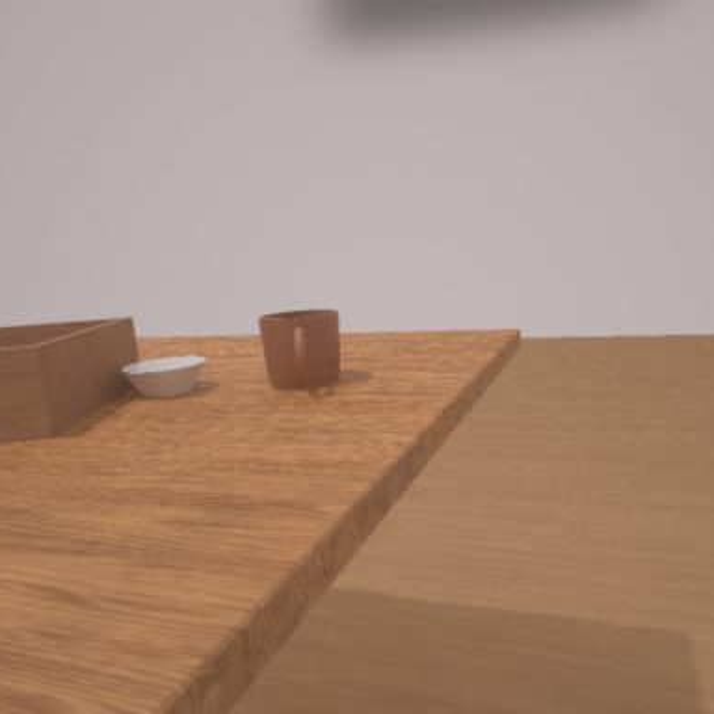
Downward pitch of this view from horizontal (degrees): 10
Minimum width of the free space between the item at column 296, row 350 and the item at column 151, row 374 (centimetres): 6.9
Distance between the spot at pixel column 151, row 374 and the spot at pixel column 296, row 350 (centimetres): 16.8
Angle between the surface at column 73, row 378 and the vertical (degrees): 0
